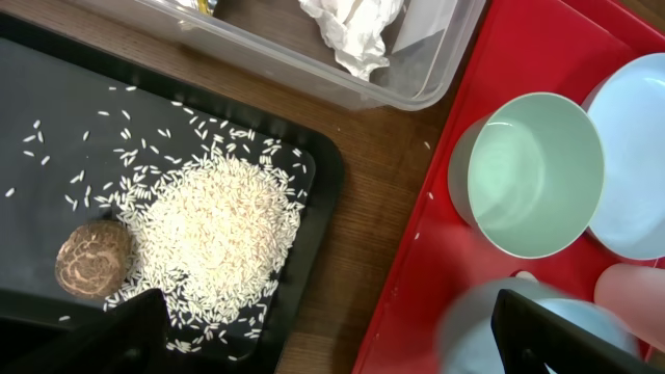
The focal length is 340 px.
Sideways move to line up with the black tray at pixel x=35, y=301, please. Left by 18.9 cm
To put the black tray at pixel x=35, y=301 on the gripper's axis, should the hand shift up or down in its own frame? Down
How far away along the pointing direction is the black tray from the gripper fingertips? 8.8 cm
